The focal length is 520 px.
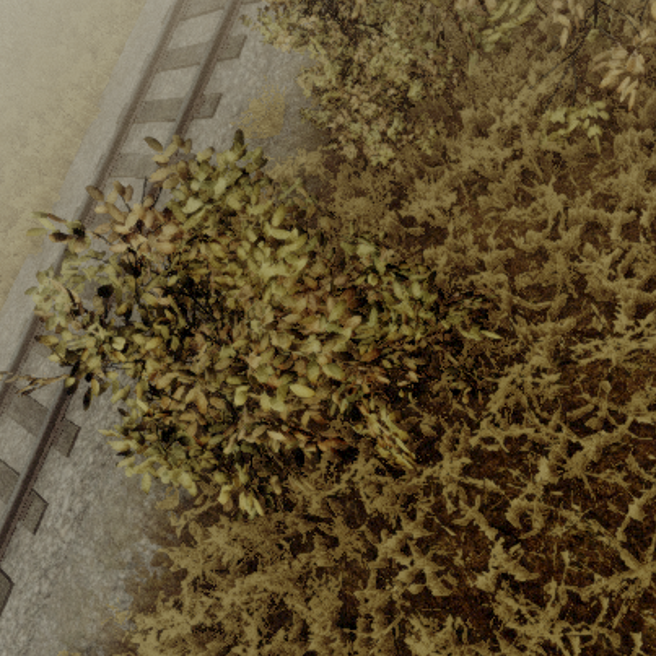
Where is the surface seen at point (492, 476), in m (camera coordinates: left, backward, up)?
(-1.45, -4.90, -1.32)

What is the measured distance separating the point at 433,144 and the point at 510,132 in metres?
0.89

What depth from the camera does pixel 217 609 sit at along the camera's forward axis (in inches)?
215

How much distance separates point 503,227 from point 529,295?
817mm

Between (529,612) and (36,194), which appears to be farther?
(36,194)

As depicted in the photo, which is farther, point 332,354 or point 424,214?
point 424,214

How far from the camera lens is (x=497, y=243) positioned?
18.0 feet

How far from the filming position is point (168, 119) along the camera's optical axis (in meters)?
7.99

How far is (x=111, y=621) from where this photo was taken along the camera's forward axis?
19.4 ft

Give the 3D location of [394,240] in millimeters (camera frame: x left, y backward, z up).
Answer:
(-734, -5949, 1007)

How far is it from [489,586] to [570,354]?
6.92ft

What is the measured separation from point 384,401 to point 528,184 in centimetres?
270

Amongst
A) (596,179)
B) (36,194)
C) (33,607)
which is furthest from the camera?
(36,194)

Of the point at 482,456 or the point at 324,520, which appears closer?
the point at 482,456

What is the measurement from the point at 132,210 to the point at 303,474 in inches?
125

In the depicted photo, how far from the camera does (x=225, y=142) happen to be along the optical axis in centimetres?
728

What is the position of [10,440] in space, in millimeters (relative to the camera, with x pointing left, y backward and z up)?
(4775, -7494, -1679)

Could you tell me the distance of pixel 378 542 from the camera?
516 cm

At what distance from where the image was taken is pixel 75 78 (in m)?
10.7

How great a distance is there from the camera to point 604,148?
17.4 ft

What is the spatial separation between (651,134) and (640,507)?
323 centimetres

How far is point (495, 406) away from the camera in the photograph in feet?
14.9

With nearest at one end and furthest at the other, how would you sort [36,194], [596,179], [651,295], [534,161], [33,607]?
[651,295]
[534,161]
[596,179]
[33,607]
[36,194]
